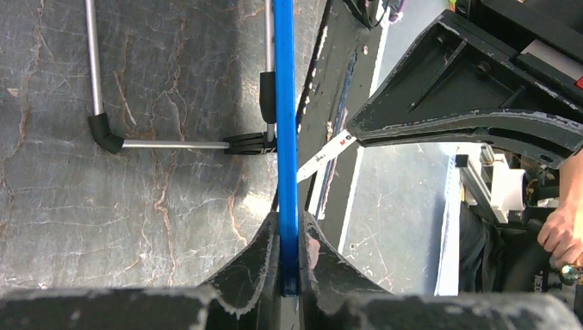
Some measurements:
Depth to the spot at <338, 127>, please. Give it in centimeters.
Looks like 43.0 centimeters.

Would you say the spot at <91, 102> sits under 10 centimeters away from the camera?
no

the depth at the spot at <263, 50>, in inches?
Depth: 13.2 inches.

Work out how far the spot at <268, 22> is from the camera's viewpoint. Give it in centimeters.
Depth: 33.6 centimeters.

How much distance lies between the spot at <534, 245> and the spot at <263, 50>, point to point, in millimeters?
About 986 millimeters apart.

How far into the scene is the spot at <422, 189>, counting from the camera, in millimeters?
Estimated at 638 millimeters.

